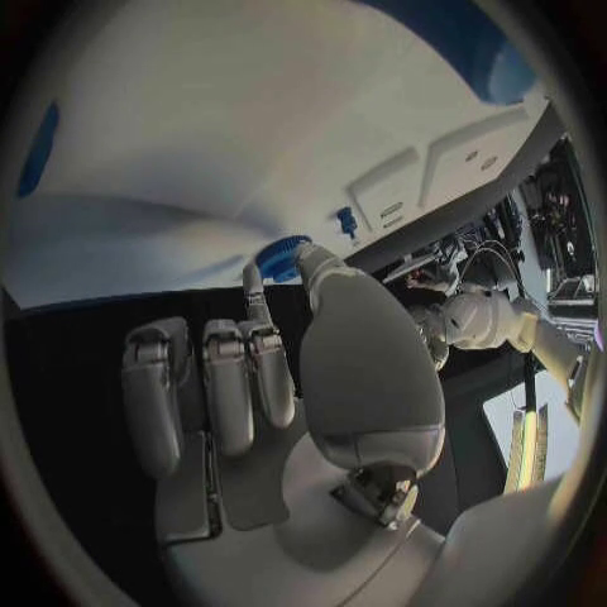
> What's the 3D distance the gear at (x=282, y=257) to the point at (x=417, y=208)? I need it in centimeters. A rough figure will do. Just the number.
17
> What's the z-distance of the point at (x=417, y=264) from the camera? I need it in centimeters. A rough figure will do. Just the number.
126
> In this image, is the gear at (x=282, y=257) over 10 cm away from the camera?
Yes
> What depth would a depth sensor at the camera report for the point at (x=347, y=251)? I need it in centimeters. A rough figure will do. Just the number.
25
